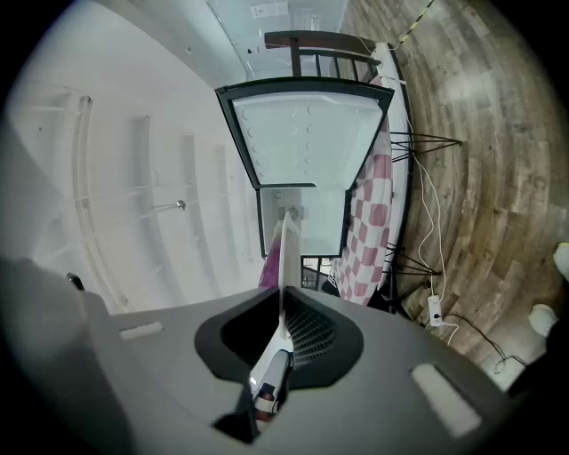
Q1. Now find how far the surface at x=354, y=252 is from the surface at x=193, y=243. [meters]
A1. ~3.445 m

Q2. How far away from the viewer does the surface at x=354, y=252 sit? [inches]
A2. Roughly 24.8 in from the viewpoint.

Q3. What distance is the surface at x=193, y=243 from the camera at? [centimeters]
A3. Estimated at 288.0 cm.

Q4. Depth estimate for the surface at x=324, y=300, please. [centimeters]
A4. I'd say 8.1 cm.

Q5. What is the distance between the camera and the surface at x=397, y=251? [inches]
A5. Somewhere near 43.3 in.

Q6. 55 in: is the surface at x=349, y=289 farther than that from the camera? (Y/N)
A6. N

